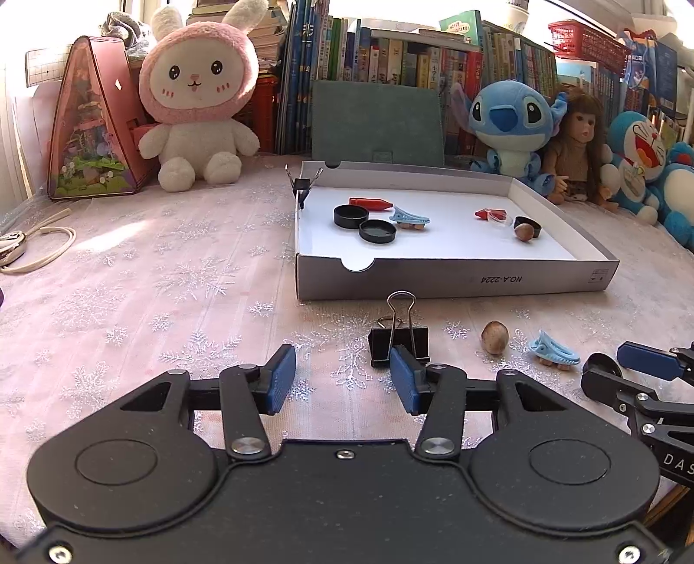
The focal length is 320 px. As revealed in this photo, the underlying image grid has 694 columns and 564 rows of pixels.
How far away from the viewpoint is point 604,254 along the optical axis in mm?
249

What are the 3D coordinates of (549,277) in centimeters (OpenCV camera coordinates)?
(16.5, 0.3, 22.5)

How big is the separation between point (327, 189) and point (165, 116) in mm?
242

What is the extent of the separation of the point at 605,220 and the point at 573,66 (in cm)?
40.5

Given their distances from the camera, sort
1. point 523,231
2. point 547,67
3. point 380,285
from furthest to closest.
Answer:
point 547,67, point 523,231, point 380,285

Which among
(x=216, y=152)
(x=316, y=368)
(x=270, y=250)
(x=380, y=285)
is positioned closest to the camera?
(x=316, y=368)

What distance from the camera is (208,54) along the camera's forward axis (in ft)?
1.00

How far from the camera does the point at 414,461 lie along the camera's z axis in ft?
0.18

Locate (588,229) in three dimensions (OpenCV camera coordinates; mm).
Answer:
(361, -65, 379)

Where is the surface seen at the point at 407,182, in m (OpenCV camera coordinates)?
(0.080, -0.117, 0.402)

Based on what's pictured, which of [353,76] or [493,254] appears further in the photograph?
[353,76]

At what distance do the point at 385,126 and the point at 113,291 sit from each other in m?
0.44

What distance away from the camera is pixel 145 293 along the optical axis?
0.20 m

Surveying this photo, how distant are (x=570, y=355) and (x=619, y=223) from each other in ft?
1.50

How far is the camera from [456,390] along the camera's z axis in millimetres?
86

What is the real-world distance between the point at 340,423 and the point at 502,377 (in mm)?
82

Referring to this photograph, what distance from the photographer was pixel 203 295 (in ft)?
0.68

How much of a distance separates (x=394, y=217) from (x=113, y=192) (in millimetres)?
392

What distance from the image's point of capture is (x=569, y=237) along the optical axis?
303mm

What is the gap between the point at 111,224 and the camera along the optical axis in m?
0.29

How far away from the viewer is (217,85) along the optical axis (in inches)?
13.21

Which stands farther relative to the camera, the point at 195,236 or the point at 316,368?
the point at 195,236

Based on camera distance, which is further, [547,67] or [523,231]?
[547,67]
